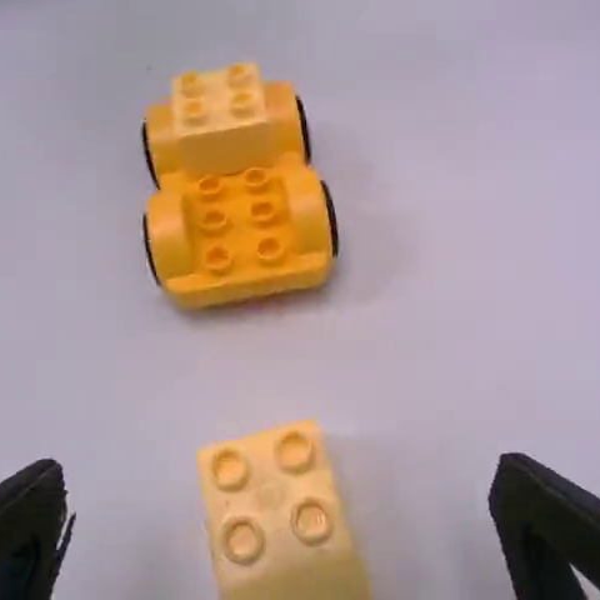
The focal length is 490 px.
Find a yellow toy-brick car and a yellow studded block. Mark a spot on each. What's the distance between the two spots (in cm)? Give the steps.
Yellow toy-brick car: pixel (239, 219), depth ≈ 16.2 cm
Yellow studded block: pixel (280, 536), depth ≈ 10.8 cm
Difference in the image plane ≈ 8.1 cm
Depth difference = 16.2 − 10.8 = 5.4 cm
Total distance = √(difference in the image plane² + depth difference²) = √(8.1² + 5.4²) = 9.7 cm
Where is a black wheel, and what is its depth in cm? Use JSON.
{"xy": [330, 205], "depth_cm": 16.3}
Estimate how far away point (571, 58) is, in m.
0.227
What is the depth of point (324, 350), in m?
0.157
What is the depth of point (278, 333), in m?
0.161
